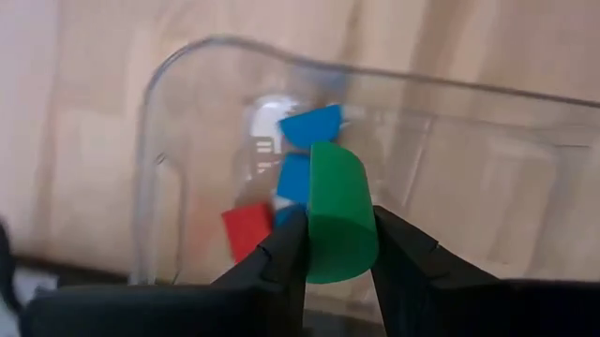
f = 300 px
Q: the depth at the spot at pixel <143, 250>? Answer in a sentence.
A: The spot at pixel <143, 250> has a depth from the camera of 22.9 centimetres.
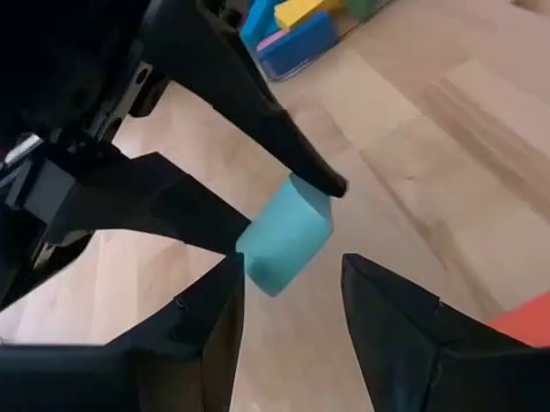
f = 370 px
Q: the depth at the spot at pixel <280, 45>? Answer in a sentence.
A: The spot at pixel <280, 45> has a depth from the camera of 33.9 centimetres.
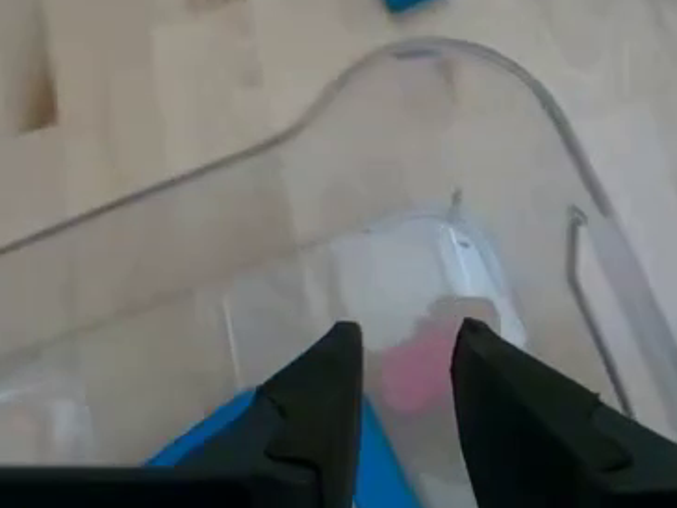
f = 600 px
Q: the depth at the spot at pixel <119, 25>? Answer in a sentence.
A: The spot at pixel <119, 25> has a depth from the camera of 26.6 centimetres.
